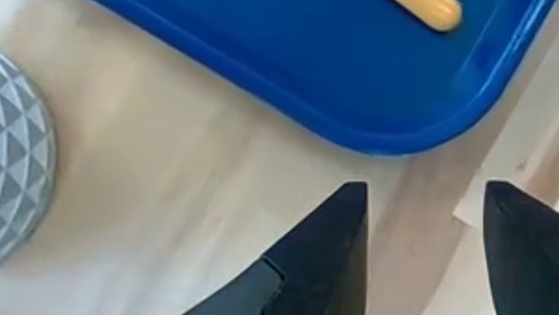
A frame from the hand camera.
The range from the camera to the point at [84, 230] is 332 mm.
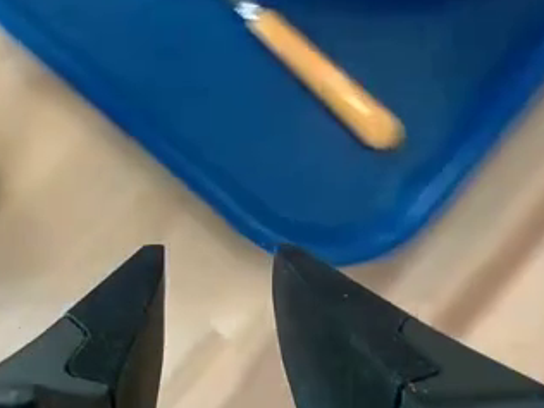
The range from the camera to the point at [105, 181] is 294 mm.
